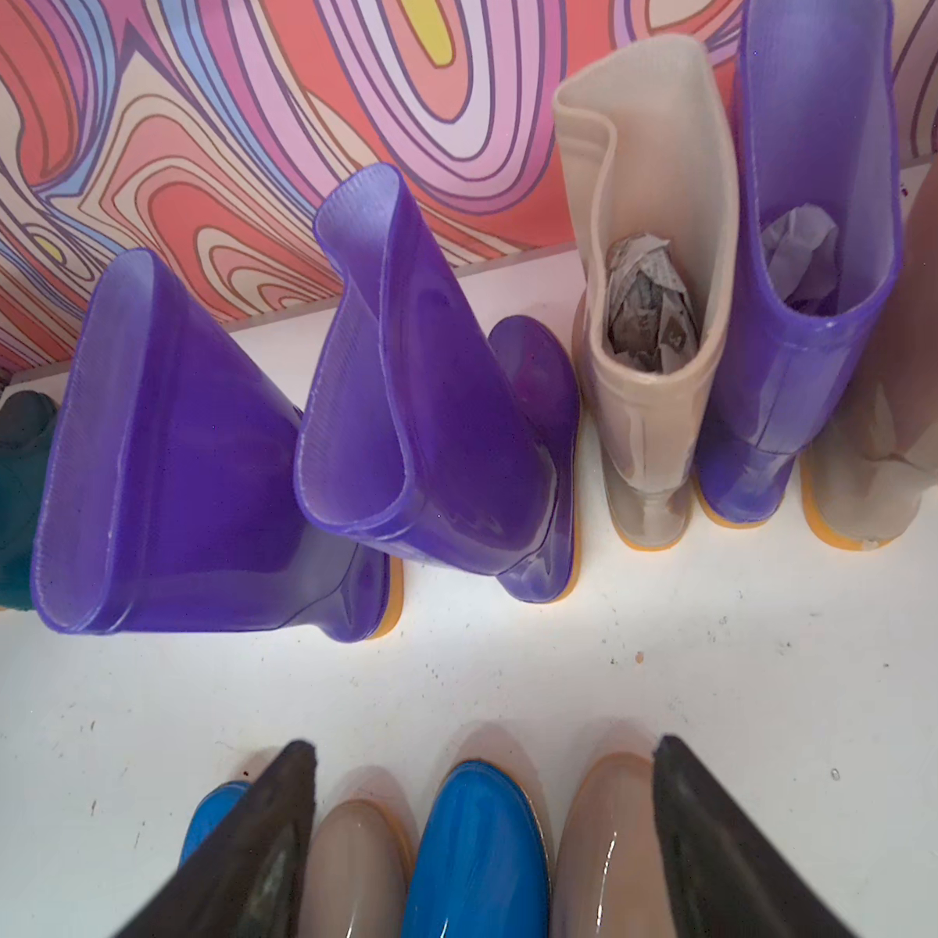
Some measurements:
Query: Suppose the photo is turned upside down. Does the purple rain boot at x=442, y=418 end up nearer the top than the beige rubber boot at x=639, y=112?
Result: yes
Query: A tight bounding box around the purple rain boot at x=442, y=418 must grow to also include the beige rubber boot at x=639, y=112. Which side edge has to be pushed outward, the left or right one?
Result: right
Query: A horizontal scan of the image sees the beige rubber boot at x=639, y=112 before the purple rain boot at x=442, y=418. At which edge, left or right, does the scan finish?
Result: left
